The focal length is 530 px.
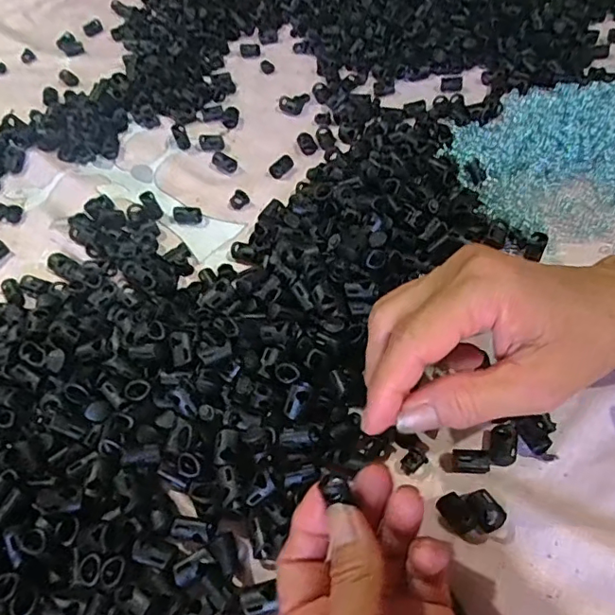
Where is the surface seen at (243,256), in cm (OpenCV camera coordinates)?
(-4.1, -3.4, 38.7)

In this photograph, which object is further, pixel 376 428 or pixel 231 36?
pixel 231 36

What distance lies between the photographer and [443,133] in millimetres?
428

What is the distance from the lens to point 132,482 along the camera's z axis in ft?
0.901

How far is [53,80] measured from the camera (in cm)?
57.1

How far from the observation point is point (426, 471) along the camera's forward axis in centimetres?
27.3

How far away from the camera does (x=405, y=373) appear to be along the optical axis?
8.66 inches

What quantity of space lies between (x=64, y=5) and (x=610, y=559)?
30.22 inches

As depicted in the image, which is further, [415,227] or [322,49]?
[322,49]

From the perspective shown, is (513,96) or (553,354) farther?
(513,96)

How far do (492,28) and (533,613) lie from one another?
18.93 inches

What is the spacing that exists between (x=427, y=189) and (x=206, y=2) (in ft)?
1.247

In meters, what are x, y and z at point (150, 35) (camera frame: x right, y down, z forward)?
(-0.152, -0.273, 0.586)

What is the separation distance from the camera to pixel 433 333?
21.6 centimetres

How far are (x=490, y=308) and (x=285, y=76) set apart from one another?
1.329 feet

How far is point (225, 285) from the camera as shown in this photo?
33.5cm

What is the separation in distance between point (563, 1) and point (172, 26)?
38.3cm

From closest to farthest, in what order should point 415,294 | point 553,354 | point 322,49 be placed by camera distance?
point 553,354 → point 415,294 → point 322,49

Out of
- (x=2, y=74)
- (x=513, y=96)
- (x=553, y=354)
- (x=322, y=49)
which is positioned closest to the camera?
(x=553, y=354)

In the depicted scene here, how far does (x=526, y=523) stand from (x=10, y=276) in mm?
379

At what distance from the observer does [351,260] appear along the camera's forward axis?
0.330m

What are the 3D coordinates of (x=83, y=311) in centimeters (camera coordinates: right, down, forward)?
(-13.7, 0.5, 35.4)

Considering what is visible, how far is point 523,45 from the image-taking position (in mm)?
472
